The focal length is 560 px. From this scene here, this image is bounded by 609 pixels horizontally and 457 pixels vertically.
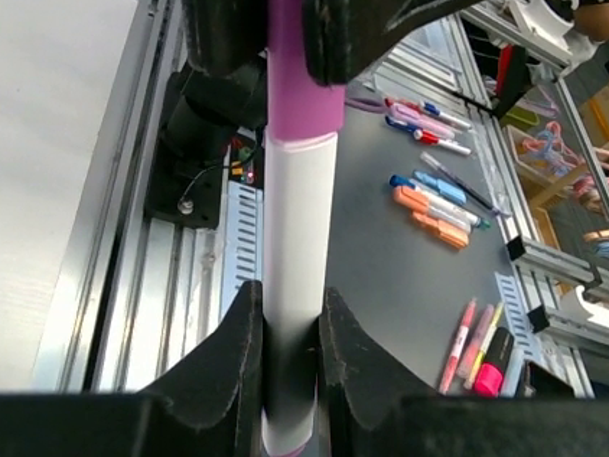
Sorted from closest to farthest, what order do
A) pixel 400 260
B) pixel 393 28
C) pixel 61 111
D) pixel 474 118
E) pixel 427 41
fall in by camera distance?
1. pixel 393 28
2. pixel 61 111
3. pixel 400 260
4. pixel 474 118
5. pixel 427 41

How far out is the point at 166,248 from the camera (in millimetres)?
499

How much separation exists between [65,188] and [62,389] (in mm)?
175

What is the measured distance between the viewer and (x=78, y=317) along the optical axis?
0.428 metres

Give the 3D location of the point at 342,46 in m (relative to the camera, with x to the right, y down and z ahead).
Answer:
(0.005, -0.022, 0.068)

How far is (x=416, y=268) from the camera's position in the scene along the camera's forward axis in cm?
65.6

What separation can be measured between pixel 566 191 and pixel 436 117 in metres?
1.671

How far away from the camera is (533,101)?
2.641 metres

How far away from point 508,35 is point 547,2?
0.464 ft

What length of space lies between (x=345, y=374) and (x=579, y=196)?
2.347 m

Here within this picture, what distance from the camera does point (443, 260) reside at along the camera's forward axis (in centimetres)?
69.2

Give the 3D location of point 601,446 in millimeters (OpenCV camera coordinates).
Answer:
(17, 13, 32)

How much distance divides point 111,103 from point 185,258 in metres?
0.189

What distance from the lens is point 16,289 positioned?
1.348 ft

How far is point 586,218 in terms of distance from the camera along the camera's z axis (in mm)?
2290

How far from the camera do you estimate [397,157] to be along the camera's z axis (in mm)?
765

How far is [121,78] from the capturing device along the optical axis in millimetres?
592

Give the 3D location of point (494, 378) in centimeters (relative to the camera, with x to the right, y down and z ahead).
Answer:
(20.2, 15.9, 59.7)

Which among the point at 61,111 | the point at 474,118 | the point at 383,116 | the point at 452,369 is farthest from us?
the point at 474,118

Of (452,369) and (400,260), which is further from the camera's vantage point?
(400,260)

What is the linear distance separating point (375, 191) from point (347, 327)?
600 mm

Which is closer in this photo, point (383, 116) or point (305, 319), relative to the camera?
point (305, 319)

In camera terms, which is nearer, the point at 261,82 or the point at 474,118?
the point at 261,82
